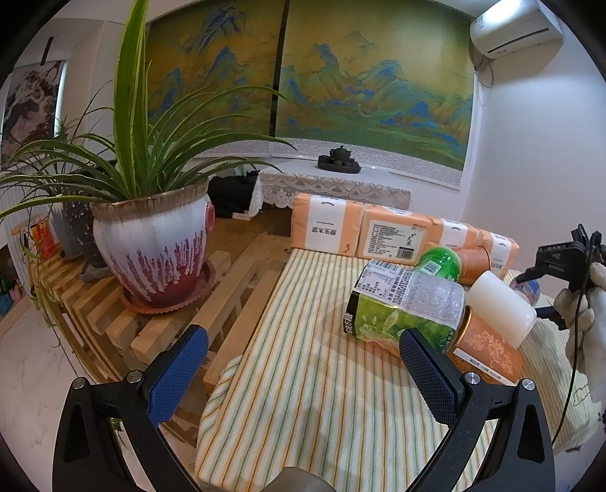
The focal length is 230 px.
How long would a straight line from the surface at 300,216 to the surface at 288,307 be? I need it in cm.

about 16.1 cm

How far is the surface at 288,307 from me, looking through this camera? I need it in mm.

about 263 mm

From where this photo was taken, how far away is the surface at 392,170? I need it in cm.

about 154.4 cm

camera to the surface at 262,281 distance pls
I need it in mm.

about 341 mm

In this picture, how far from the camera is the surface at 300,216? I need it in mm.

about 366 mm

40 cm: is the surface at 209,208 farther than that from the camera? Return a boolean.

false

